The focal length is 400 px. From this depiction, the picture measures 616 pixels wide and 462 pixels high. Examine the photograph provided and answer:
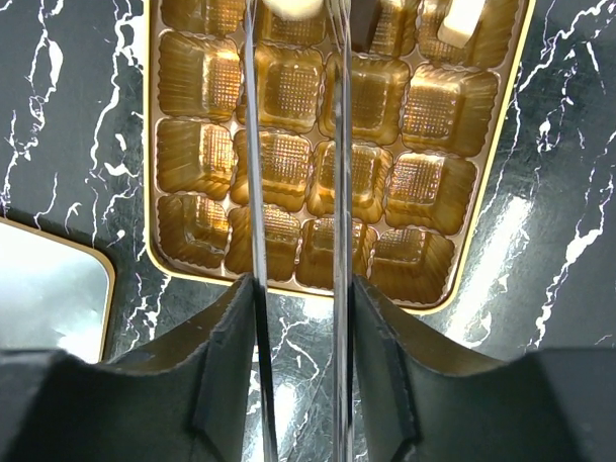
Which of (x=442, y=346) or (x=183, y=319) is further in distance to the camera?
(x=183, y=319)

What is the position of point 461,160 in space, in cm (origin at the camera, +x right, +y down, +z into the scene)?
(8.2, -3.8, 21.0)

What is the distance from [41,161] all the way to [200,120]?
0.15 m

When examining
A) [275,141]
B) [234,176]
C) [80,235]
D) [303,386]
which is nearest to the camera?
[234,176]

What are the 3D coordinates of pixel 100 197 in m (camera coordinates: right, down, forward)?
(-0.150, -0.024, 0.284)

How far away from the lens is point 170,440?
61 mm

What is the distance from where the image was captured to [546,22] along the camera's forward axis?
0.23 meters

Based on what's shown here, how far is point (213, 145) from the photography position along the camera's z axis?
0.26m

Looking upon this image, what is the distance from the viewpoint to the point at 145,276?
30.1cm

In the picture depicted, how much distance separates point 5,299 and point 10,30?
0.20 m

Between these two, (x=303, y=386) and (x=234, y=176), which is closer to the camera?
(x=234, y=176)

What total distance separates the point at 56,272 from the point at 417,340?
1.022 feet

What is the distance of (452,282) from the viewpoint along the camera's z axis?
8.67 inches

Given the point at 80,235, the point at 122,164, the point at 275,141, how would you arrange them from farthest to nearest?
the point at 80,235 → the point at 122,164 → the point at 275,141

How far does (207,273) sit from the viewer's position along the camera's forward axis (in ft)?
0.77

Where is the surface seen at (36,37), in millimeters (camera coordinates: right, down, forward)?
(-176, -125, 254)

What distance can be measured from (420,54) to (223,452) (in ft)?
0.65

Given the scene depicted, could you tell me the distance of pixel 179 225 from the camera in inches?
9.87

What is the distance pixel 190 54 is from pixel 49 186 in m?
0.15

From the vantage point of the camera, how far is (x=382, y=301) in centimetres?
11.2

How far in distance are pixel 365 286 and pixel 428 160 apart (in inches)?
5.61

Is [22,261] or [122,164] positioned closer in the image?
[122,164]

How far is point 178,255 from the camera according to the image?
243 millimetres
